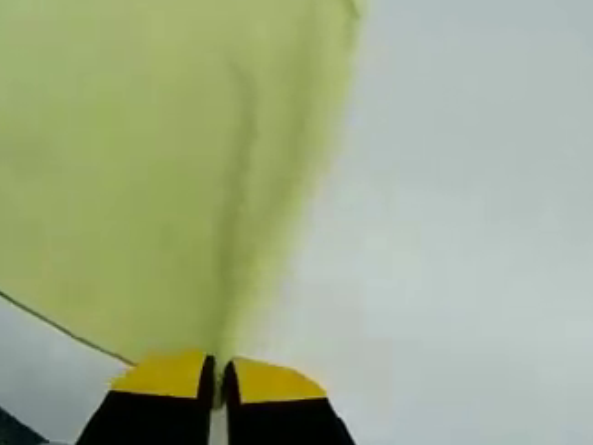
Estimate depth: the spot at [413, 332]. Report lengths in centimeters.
The camera is 14.1 centimeters from the spot at [413, 332].
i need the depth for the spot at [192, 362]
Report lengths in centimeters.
Its depth is about 10.0 centimeters.
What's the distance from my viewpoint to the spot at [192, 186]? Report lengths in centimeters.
Around 14.3 centimeters.
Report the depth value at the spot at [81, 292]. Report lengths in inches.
Estimated at 5.0 inches.
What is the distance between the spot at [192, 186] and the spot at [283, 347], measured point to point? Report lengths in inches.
2.7 inches or so.
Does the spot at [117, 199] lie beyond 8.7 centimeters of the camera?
yes
